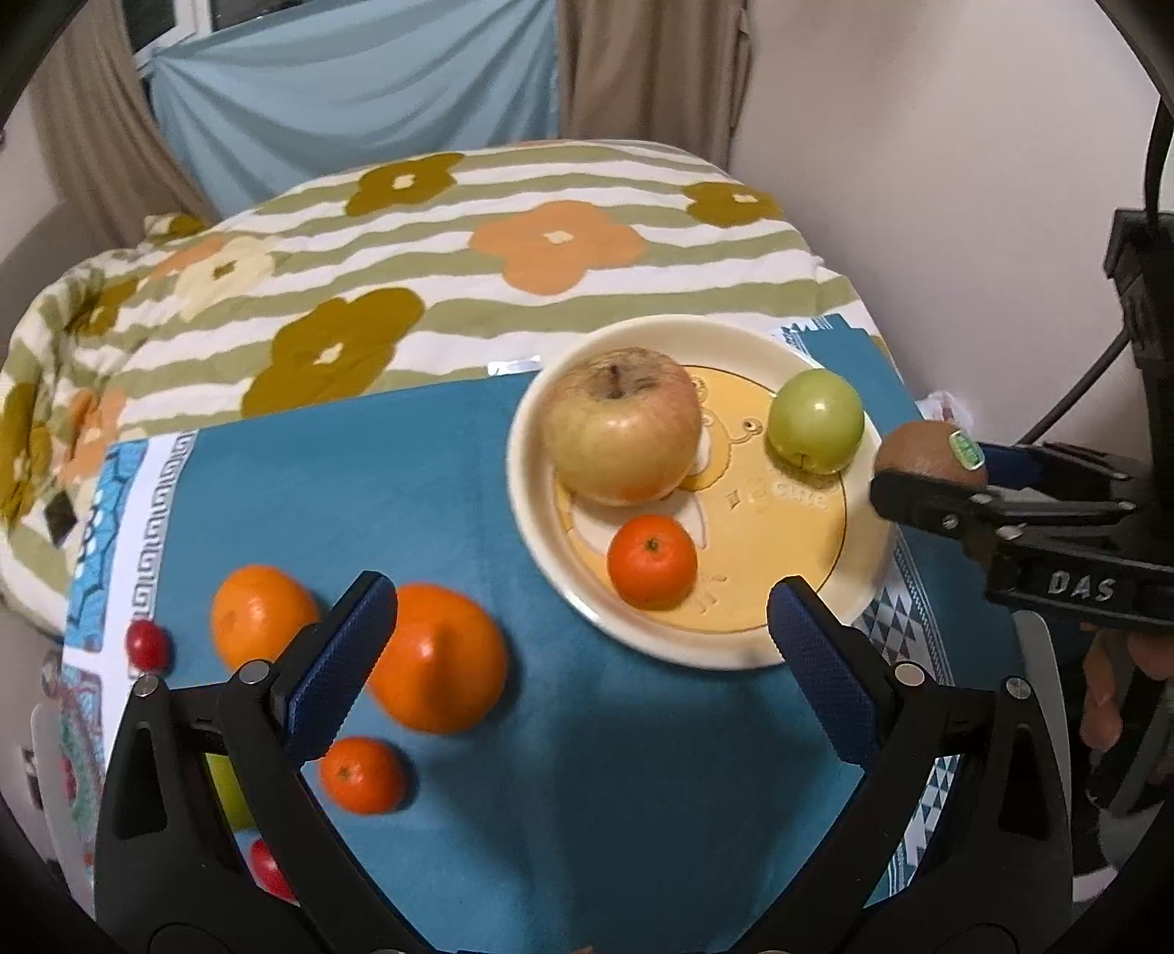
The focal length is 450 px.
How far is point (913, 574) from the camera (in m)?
0.20
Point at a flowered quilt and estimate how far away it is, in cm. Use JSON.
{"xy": [439, 243], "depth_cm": 69.0}
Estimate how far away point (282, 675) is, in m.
0.06
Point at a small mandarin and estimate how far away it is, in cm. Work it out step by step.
Position in the image: (652, 561)
Edge pixels: (652, 515), (652, 611)
Span in the image = 611 − 515 = 96 px
Real span ≈ 4.1 cm
Depth = focal length × real span ÷ span in the image = 450 × 4.1 ÷ 96 = 19.2 cm
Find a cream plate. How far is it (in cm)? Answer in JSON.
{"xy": [862, 587], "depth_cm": 16.9}
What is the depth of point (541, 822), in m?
0.14
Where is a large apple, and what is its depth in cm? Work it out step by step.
Position in the image: (621, 426)
Edge pixels: (544, 448), (701, 407)
Span in the image = √((701 − 544)² + (448 − 407)²) = 162 px
Real span ≈ 6.9 cm
Depth = focal length × real span ÷ span in the image = 450 × 6.9 ÷ 162 = 19.2 cm
